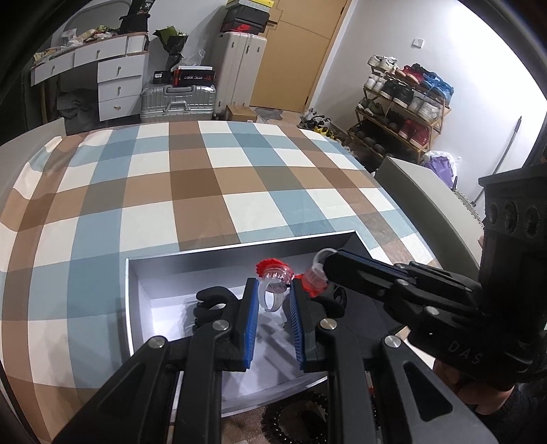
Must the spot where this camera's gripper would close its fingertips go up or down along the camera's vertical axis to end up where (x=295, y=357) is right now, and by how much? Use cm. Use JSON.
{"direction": "down", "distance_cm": 6.7}

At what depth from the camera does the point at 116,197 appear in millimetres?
204

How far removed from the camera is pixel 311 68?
1.73 meters

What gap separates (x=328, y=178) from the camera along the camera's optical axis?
361mm

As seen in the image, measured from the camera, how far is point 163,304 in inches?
5.86

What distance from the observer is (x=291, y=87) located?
6.130ft

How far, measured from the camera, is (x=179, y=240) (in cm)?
19.7

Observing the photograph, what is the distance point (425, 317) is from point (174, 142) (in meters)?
0.39

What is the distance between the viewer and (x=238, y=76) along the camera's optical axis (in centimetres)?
116.3

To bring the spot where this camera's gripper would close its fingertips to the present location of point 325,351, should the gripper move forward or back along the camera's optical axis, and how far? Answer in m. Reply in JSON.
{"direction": "back", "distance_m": 0.063}

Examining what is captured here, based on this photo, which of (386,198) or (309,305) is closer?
(309,305)

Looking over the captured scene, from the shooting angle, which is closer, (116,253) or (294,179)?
(116,253)

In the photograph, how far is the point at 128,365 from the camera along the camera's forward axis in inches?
1.94

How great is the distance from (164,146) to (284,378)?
14.31 inches

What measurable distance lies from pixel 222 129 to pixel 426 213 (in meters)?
0.47

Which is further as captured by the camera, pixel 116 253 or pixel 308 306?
pixel 116 253

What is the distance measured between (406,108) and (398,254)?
133.5 centimetres

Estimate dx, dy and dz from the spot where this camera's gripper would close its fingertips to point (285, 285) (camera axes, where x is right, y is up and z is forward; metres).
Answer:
(0.007, 0.004, -0.007)

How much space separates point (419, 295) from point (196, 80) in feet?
4.53

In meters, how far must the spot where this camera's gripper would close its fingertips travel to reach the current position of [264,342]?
0.06

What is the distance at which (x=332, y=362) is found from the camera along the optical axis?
60mm

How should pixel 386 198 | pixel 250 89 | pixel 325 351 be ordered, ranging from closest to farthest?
pixel 325 351 → pixel 386 198 → pixel 250 89

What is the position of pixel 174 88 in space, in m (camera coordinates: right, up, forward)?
(-0.579, 0.841, 0.901)

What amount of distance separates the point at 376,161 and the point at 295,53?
4.566 ft

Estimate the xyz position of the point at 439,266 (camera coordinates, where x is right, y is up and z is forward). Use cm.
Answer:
(30.3, -6.1, 29.5)

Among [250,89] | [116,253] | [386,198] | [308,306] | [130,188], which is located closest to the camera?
[308,306]

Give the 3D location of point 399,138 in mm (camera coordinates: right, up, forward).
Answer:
(854, 648, 1142)
